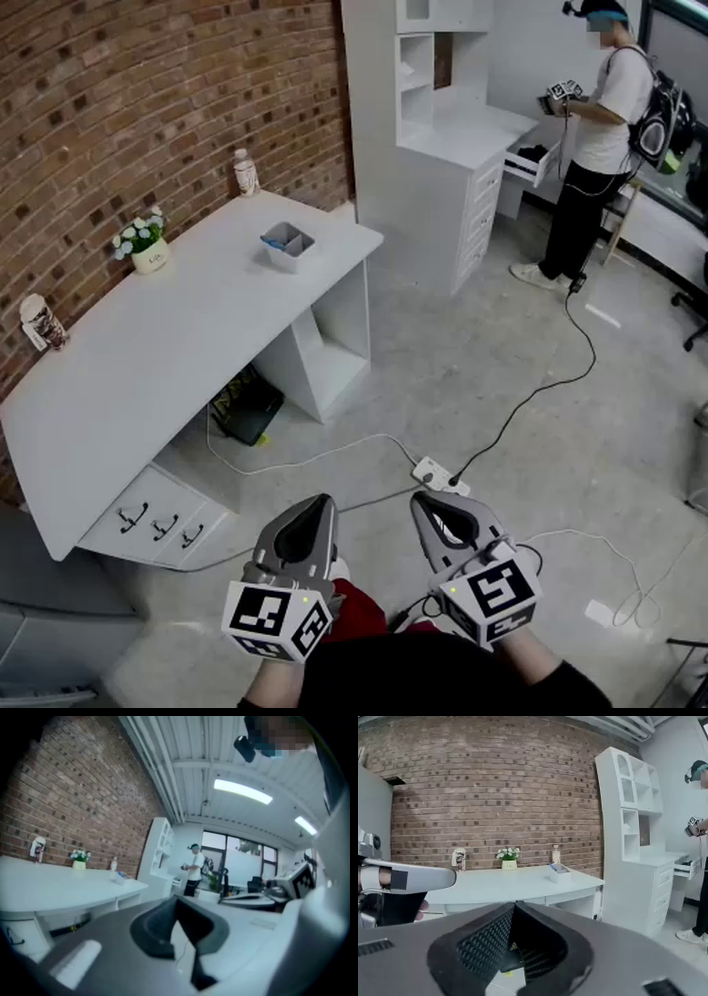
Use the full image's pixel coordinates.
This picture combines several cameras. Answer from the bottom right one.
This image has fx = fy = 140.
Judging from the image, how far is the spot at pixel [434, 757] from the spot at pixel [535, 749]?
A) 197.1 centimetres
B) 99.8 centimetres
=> B)
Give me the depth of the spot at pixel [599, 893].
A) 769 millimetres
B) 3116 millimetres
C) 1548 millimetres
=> C)
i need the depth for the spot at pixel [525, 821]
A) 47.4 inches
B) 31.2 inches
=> A)
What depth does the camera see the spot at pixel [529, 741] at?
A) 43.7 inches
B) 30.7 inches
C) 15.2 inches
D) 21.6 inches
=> A)
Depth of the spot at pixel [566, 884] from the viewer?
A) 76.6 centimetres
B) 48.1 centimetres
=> A)
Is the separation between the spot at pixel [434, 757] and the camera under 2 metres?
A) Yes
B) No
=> A)
